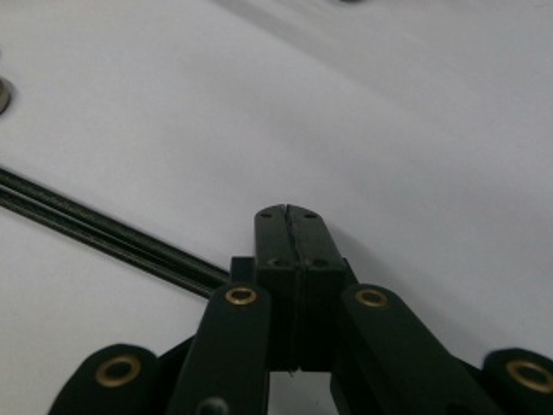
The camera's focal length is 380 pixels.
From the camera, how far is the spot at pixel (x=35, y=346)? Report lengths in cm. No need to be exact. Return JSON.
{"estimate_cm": 10}
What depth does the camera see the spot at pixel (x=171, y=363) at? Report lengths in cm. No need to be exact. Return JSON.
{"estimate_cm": 6}
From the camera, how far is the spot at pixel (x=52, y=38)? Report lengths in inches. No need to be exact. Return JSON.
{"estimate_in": 6}
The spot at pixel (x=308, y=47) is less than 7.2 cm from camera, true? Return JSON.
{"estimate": false}
